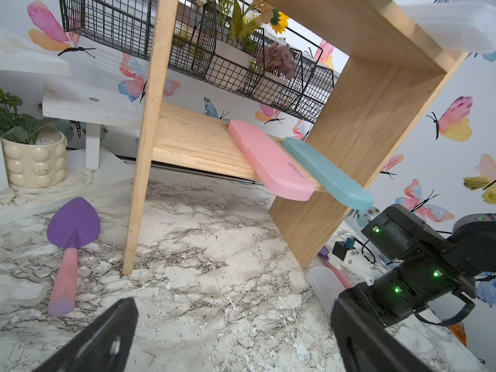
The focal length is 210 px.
**Question:** Is the purple trowel left or right of the gripper, and by how much (cm)? Digits only. Count right as positive.
**Answer:** -27.0

**Question:** Is the teal case near x=350, y=194 left or right of the gripper, and by how much (cm)? Digits only. Count right as positive.
**Answer:** +17.0

**Question:** Is the pink case near x=281, y=176 left or right of the gripper, and by how much (cm)? Digits only. Count right as positive.
**Answer:** +5.9

**Question:** What's the depth of the pink case near x=281, y=176 in this frame (cm)? Digits only.
**Answer:** 25.9

**Question:** how far forward must the claw go to be level with the purple trowel
Give it in cm. Digits only.
**Answer:** 22.8

